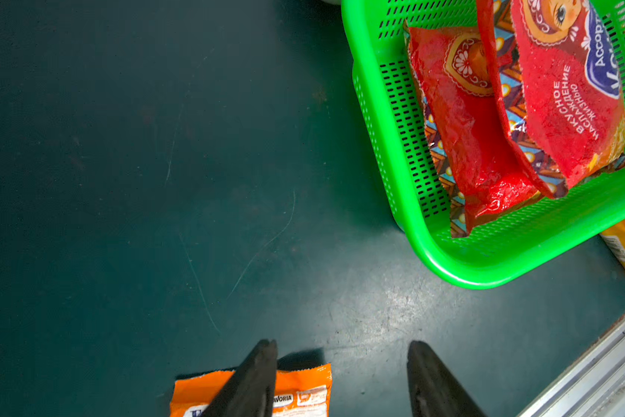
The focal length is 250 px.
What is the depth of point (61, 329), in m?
0.197
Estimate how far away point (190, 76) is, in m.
0.229
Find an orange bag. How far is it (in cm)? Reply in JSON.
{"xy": [303, 388], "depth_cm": 23.5}
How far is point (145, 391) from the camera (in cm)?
21.0
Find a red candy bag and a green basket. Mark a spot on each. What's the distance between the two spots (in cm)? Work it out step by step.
Red candy bag: pixel (487, 184), depth ≈ 23.6 cm
Green basket: pixel (507, 246), depth ≈ 21.6 cm
Difference in the image plane ≈ 5.3 cm
Depth difference = 23.6 - 21.6 = 2.0 cm
Distance = sqrt(difference in the image plane^2 + depth difference^2) = sqrt(5.3^2 + 2.0^2) = 5.7 cm
